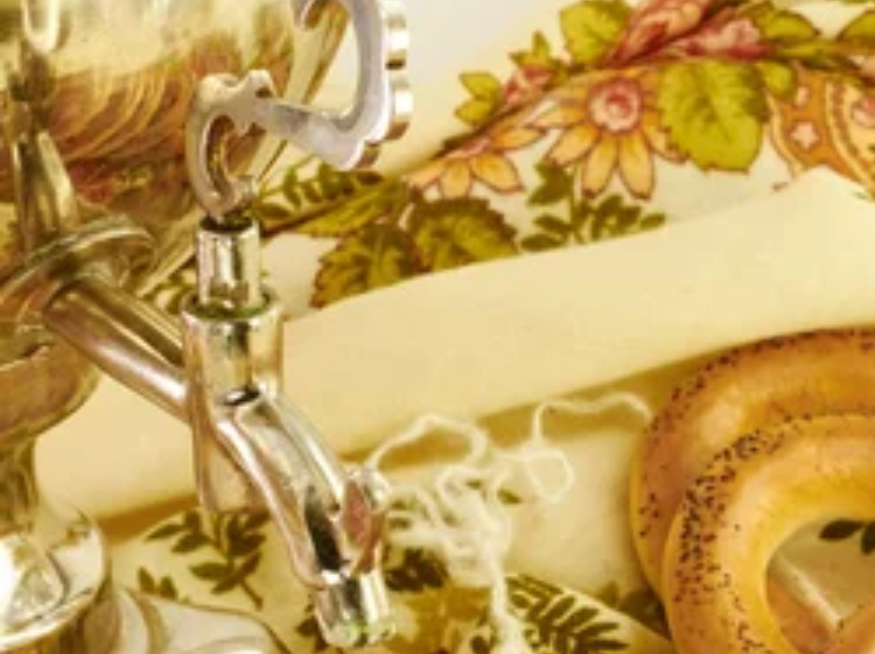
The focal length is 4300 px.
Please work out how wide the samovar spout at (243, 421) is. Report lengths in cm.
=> 1.7 centimeters
